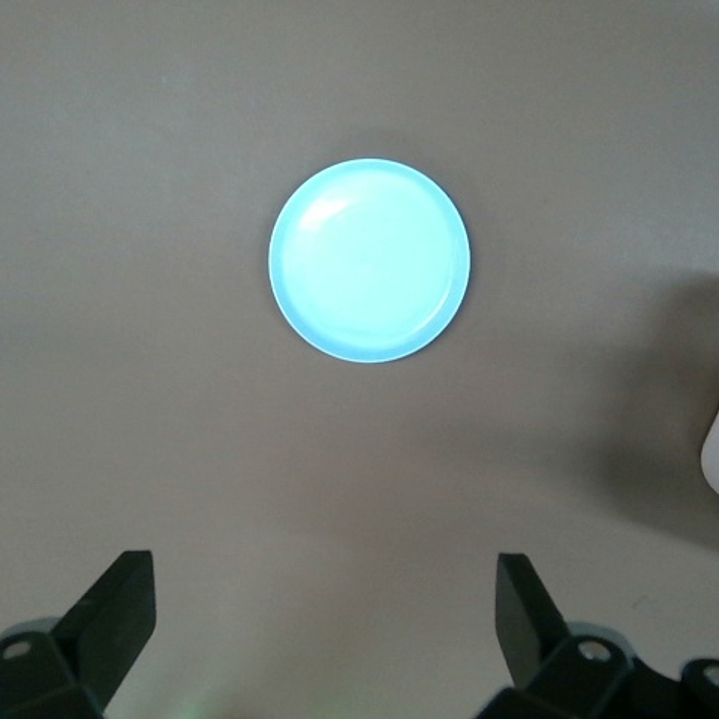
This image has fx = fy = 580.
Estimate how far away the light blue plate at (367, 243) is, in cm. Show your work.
Physical span ≈ 18.6 cm
Edge pixels: (369, 159), (369, 361)
Apparent span = 361 - 159 = 202 px
Depth = focal length · physical span / apparent span = 580 · 18.6 / 202 = 53.4 cm
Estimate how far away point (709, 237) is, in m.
0.529
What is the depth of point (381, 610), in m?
0.624
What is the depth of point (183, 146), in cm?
54.3
